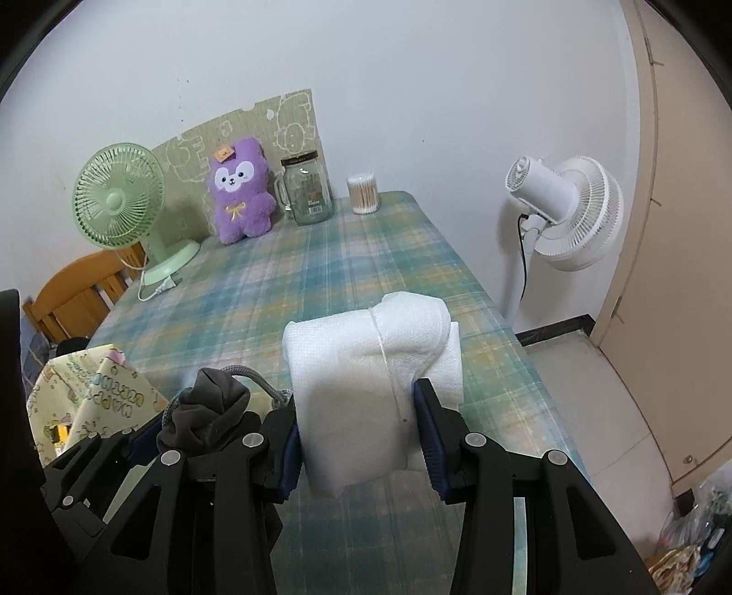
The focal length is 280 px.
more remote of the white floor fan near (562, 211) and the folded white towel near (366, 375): The white floor fan
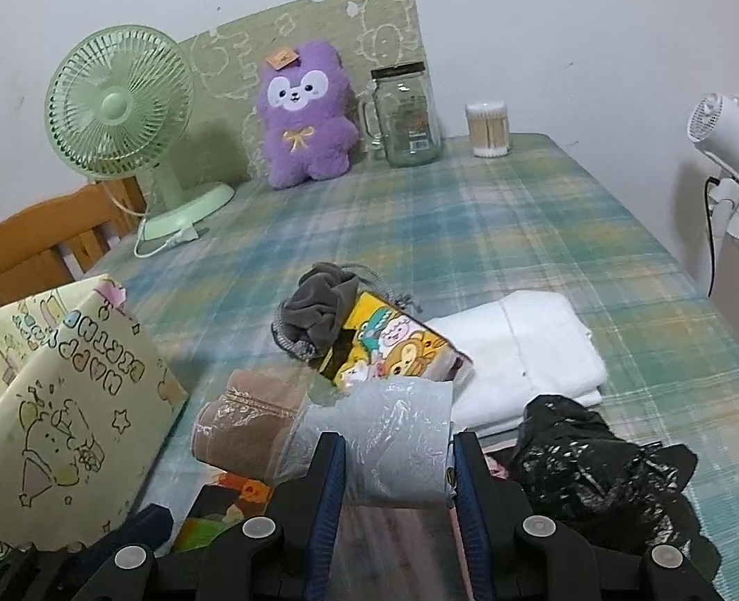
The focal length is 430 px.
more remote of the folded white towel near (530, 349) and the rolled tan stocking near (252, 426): The folded white towel
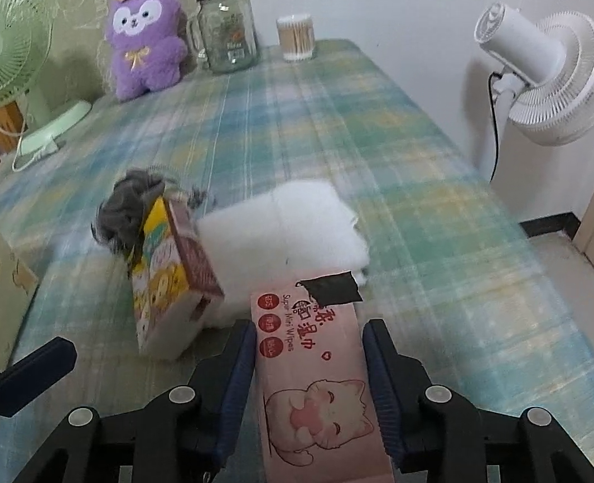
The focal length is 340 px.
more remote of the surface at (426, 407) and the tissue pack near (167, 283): The tissue pack near (167, 283)
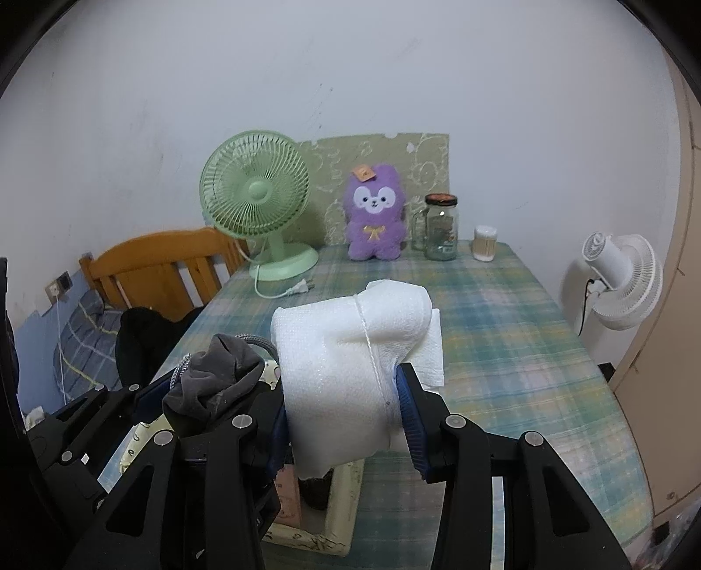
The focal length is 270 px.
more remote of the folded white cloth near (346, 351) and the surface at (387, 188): The surface at (387, 188)
